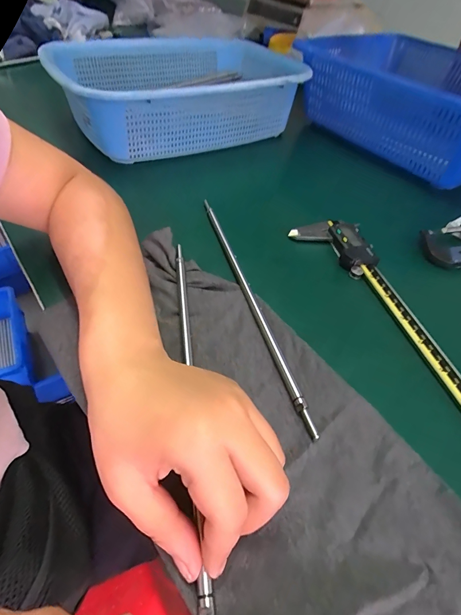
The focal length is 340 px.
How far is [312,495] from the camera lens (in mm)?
191

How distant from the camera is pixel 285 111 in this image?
0.47m

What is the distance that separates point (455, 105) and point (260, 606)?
0.46 metres

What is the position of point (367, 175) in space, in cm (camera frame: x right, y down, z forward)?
(20.0, -19.1, 49.0)

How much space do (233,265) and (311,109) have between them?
376mm

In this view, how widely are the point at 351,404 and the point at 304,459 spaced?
0.157ft

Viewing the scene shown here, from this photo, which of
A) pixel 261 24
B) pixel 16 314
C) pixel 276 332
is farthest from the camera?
pixel 16 314

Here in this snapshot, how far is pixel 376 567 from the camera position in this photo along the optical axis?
17.0cm

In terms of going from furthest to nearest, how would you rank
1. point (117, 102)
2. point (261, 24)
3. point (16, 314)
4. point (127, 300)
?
1. point (16, 314)
2. point (261, 24)
3. point (117, 102)
4. point (127, 300)

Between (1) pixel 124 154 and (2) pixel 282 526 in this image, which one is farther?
(1) pixel 124 154

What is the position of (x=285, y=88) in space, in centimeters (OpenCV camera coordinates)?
(7.1, -28.0, 43.0)

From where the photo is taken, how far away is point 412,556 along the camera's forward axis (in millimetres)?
175

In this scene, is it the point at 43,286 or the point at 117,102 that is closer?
the point at 43,286

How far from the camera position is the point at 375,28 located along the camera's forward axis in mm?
556

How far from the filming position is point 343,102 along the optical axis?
0.47 meters

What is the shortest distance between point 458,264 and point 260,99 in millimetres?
313

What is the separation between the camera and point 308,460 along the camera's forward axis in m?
0.20

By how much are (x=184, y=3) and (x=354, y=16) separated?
1.473ft

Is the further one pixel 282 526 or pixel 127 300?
pixel 127 300

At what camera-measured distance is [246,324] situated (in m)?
0.27

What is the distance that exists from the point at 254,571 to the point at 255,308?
0.17 m

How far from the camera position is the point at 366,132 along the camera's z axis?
482 mm

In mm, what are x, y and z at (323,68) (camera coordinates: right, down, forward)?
(124, -317, 447)
